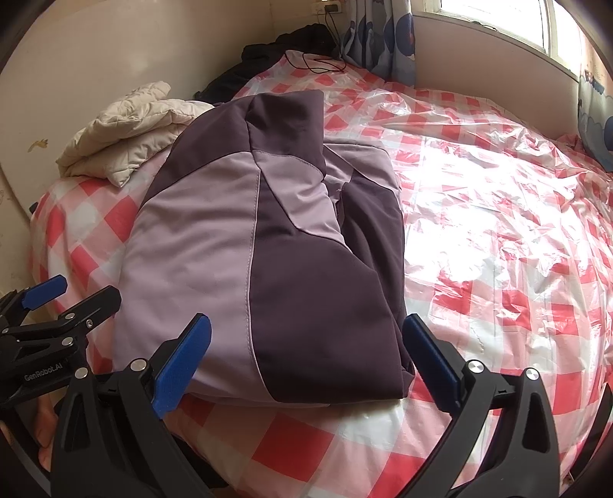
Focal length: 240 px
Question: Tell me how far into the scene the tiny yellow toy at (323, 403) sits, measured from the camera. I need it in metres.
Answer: not in frame

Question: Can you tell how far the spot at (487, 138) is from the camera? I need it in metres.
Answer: 0.577

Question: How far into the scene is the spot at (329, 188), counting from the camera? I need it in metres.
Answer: 0.295

